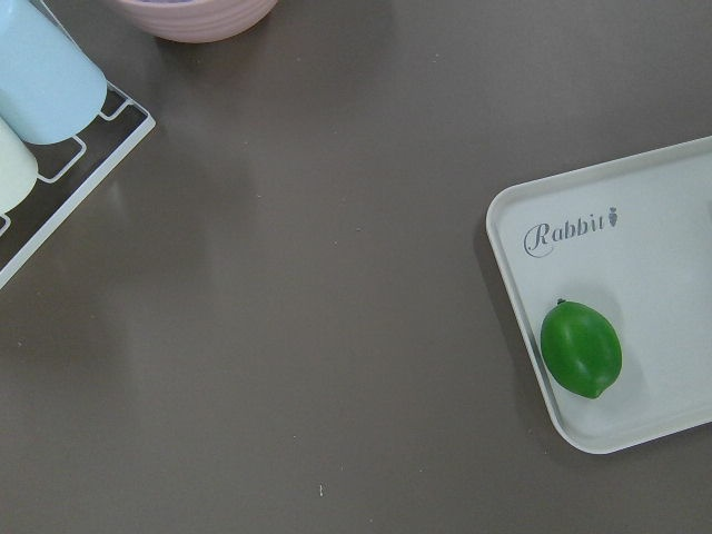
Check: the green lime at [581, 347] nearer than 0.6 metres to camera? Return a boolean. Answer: True
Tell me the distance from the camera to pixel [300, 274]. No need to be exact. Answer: 0.43 metres.
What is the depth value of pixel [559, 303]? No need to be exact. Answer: 0.41 metres.
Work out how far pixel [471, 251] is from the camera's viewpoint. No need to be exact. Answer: 0.44 metres.
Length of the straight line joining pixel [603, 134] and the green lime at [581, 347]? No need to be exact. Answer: 0.21 metres.
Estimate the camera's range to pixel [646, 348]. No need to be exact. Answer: 0.42 metres.
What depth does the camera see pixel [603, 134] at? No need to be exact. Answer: 0.46 metres.
